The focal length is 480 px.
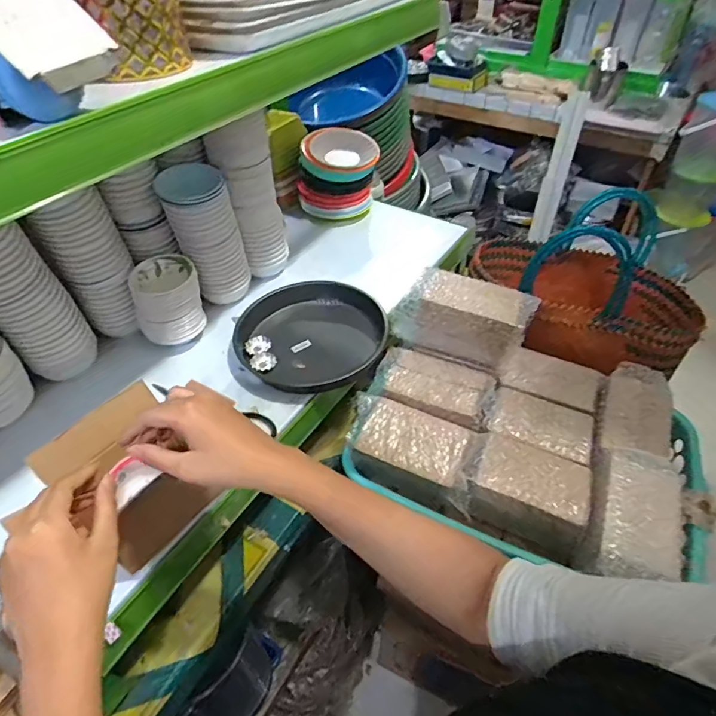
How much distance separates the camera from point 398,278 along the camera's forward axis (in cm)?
89.1

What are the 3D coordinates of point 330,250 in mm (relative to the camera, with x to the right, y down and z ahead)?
(-51, -201, 894)

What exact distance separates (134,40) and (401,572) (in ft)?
1.739

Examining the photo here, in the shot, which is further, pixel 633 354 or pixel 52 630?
pixel 633 354

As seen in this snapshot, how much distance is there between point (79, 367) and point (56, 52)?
1.468 feet

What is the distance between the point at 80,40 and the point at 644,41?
2.208m

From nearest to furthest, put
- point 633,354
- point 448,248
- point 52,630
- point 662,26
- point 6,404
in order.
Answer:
point 52,630 < point 6,404 < point 633,354 < point 448,248 < point 662,26

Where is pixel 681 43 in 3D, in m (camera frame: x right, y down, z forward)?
(1.424, -1.384, 2.099)

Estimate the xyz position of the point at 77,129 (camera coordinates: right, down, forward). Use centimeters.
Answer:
(-22.6, -18.4, 38.4)

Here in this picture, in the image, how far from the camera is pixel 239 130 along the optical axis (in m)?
0.665

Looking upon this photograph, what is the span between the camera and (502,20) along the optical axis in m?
2.164

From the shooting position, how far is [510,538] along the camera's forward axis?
624 mm

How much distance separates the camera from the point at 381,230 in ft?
3.081

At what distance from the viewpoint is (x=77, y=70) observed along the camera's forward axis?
338mm

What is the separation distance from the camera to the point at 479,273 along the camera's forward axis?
33.66 inches

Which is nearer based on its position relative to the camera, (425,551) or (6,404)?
(425,551)

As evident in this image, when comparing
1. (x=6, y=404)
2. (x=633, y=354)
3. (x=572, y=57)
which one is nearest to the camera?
(x=6, y=404)

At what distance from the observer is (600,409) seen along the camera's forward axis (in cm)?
66.0

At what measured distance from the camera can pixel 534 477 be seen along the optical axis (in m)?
0.589

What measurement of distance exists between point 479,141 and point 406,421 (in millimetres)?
2088

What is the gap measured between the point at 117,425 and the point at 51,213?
27.9 centimetres

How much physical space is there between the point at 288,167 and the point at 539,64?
66.91 inches

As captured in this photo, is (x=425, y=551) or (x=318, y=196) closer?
(x=425, y=551)
